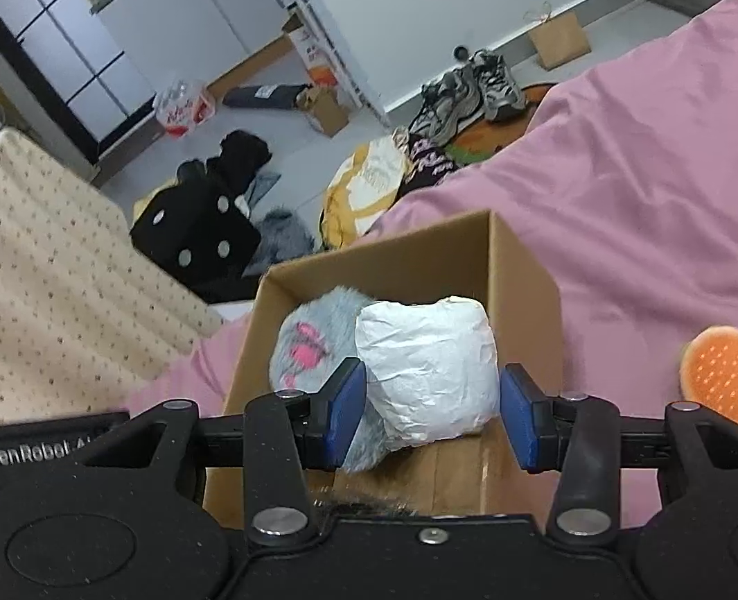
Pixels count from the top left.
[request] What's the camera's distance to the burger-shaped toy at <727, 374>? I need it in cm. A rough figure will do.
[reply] Around 21 cm.
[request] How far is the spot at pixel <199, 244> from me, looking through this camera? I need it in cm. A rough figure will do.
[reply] Around 117 cm.
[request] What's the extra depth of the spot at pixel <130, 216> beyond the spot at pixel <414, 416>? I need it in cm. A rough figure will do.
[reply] Around 189 cm.
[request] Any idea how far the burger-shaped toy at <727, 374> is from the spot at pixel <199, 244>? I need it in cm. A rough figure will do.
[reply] Around 114 cm.
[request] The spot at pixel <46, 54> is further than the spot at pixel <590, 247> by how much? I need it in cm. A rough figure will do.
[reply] Around 191 cm.
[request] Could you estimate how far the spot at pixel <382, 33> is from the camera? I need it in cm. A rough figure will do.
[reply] Around 118 cm.
